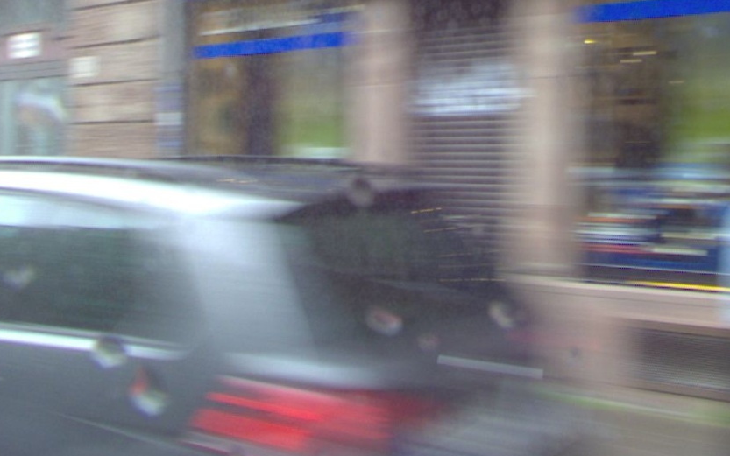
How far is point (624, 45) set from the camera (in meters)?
10.7

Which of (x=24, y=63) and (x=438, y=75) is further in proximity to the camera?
(x=24, y=63)

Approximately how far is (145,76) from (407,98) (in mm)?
2675

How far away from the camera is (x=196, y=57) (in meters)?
7.71

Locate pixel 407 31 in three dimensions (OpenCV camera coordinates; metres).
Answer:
(0.32, -1.41, 6.35)

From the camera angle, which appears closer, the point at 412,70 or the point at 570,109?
the point at 570,109

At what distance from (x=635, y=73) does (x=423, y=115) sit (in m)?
5.27

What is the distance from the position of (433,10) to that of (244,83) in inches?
108

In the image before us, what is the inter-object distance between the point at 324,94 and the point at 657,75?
4.98m

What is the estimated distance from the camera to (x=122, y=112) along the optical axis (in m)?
7.98

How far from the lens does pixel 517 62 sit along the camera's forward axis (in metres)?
5.92

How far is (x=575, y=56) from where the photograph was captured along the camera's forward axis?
17.8 feet

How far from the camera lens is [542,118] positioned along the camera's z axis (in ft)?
18.3

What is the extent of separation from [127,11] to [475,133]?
3.65 meters

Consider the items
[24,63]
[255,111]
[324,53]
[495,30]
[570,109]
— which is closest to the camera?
[570,109]

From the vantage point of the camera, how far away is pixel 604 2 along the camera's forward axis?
573 cm

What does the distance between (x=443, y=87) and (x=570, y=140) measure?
3.99 feet

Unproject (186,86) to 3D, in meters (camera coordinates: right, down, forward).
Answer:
(-1.57, -1.22, 7.73)

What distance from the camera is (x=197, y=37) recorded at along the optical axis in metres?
7.69

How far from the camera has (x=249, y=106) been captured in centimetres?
854

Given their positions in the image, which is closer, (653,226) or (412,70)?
(653,226)

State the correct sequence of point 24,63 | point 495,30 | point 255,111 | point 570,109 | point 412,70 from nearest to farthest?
point 570,109
point 495,30
point 412,70
point 255,111
point 24,63

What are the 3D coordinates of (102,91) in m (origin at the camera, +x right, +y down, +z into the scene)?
(-2.40, -1.22, 8.16)
